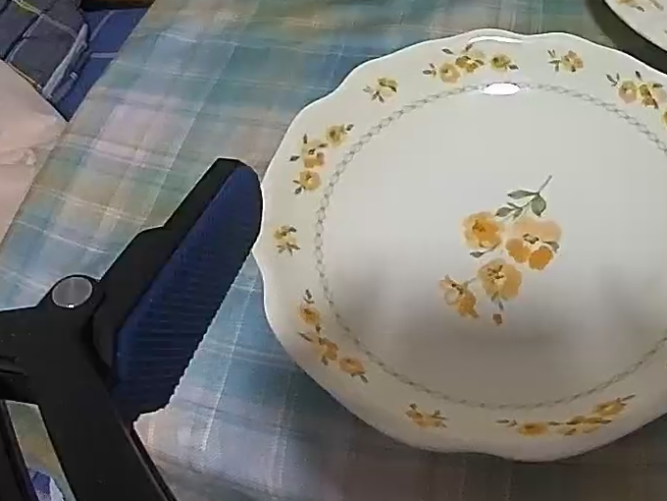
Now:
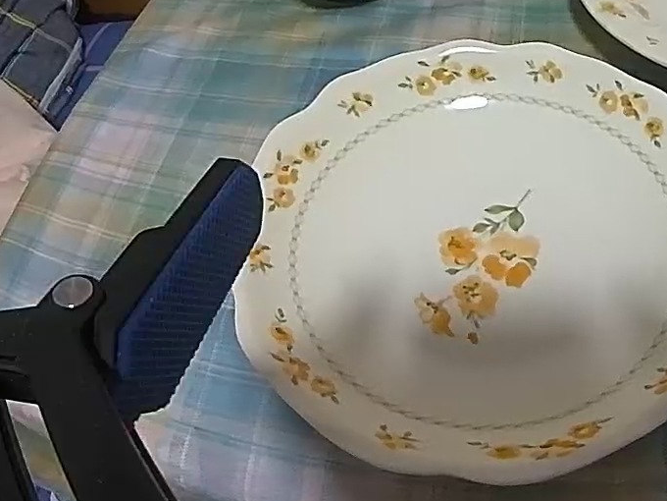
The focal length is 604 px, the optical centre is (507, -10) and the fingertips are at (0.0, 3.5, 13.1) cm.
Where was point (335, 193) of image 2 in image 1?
[360, 178]
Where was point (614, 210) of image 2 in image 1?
[634, 196]
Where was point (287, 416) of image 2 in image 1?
[313, 396]
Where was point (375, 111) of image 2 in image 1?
[399, 97]
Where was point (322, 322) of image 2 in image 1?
[348, 303]
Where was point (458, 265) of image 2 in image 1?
[482, 248]
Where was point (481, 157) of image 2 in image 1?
[504, 143]
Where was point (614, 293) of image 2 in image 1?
[635, 276]
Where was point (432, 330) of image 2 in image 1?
[457, 311]
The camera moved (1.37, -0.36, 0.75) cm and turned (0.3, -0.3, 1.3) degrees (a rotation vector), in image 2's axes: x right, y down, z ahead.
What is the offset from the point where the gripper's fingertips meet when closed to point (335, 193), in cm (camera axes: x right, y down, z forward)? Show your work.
Same point in image 1: (360, 178)
Lens distortion: too large to triangulate
Depth ≈ 26.2 cm
Right of the camera ≈ -8.0 cm
Down from the camera ≈ 9.4 cm
From the fingertips = (right, down, depth) − fingertips = (-8.0, 9.4, 26.2) − (0.0, 3.5, 13.1) = (-8.0, 5.9, 13.1) cm
If I closed now, would that point be between the fingertips? no
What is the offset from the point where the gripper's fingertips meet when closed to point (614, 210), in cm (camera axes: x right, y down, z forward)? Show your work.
Same point in image 1: (634, 196)
Lens distortion: significant, but it mostly cancels in the depth
Without the rotation = (634, 196) rotated by (-0.3, 0.3, -1.3) degrees = (642, 197)
Disparity in x = 642 − 614 = 28 px
Pixels from centre = 642 − 507 = 135 px
Depth = (focal length × move right − pixels from centre × move ahead) ÷ disparity = (604 × 1.37 − 135 × 0.75) ÷ 28 = (827.48 − 101.25) ÷ 28 = 726.23 ÷ 28 = 25.9 cm
Right of the camera ≈ 4.9 cm
Down from the camera ≈ 10.0 cm
From the fingertips = (right, down, depth) − fingertips = (4.9, 10.0, 25.9) − (0.0, 3.5, 13.1) = (4.9, 6.5, 12.8) cm
If I closed now, would that point be between the fingertips? no
